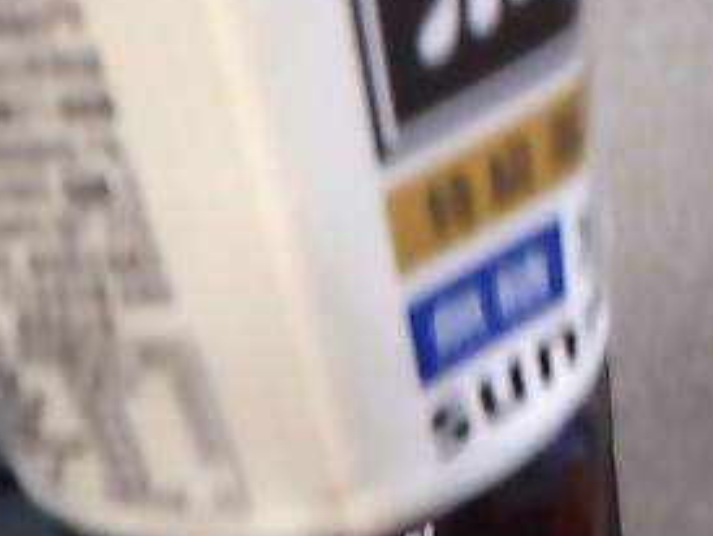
(1) Is the point at [633, 360] further away from the camera than the point at [625, 45]? (yes/no)
Solution: no
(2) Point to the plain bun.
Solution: can't see any plain bun
(3) So how far away from us is the dark-tea plastic bottle at [277, 253] in this picture in inches?
Solution: 3.3 inches
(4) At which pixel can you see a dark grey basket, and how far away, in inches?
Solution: dark grey basket not found
(5) Could you work out the distance between the point at [464, 154] and the point at [149, 524] in inches?
Solution: 1.6 inches
